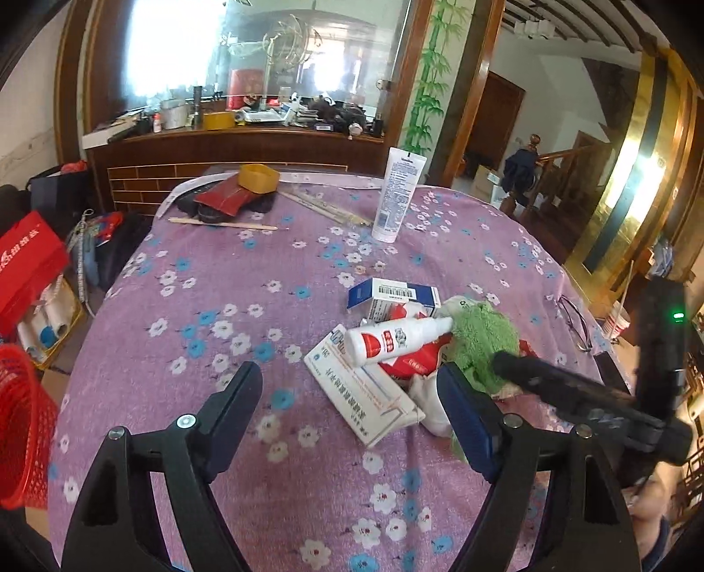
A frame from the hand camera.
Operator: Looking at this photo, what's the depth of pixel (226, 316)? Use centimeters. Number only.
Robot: 28.1
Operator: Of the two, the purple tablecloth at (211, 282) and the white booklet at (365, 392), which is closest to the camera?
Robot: white booklet
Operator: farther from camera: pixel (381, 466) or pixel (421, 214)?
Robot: pixel (421, 214)
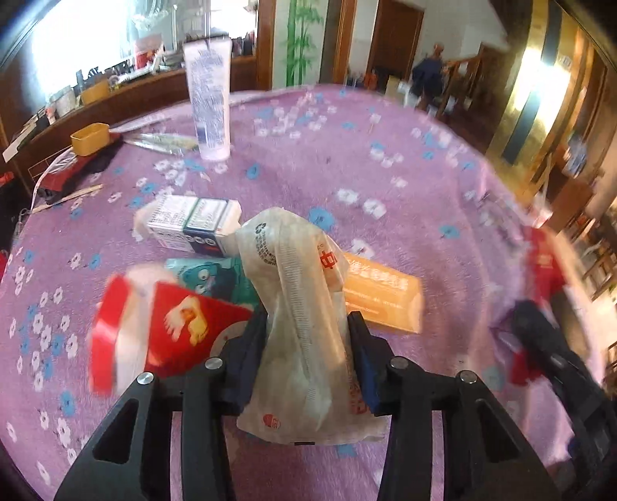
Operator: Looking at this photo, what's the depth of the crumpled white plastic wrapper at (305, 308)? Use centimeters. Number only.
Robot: 8.8
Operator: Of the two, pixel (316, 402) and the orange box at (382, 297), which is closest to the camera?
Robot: pixel (316, 402)
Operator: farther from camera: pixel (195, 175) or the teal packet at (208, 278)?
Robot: pixel (195, 175)
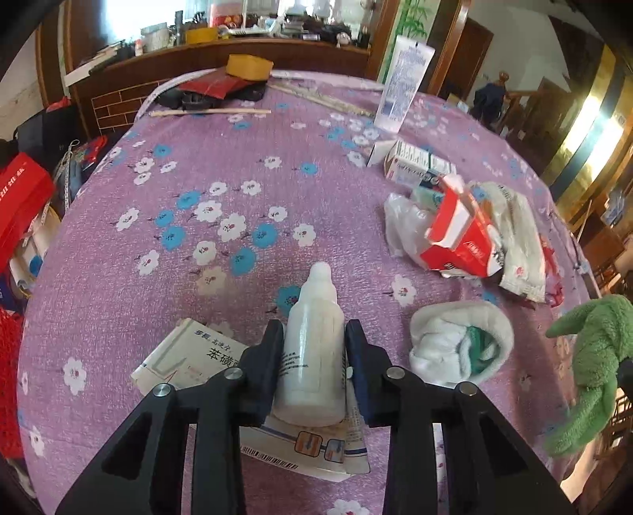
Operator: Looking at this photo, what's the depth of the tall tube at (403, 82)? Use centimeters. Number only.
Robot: 26.5
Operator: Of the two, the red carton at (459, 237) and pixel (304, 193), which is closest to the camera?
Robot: red carton at (459, 237)
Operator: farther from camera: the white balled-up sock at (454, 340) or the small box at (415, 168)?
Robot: small box
